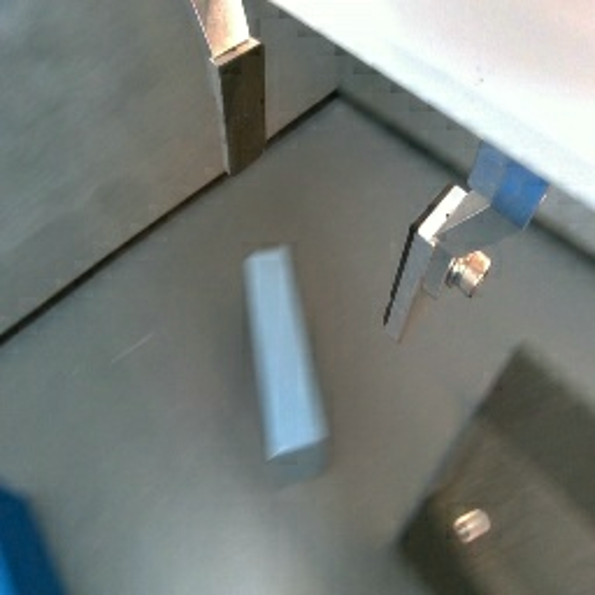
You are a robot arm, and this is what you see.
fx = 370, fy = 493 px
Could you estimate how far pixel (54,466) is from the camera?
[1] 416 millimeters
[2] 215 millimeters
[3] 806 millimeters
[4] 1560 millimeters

[2]

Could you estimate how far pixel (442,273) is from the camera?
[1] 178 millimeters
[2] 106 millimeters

[2]

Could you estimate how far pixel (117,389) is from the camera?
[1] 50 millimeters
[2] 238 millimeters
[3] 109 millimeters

[2]

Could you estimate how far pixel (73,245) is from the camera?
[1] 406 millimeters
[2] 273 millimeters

[2]

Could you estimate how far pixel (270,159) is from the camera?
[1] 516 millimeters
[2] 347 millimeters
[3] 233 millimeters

[2]

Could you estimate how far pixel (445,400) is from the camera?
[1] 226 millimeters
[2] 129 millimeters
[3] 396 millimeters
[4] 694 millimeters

[1]

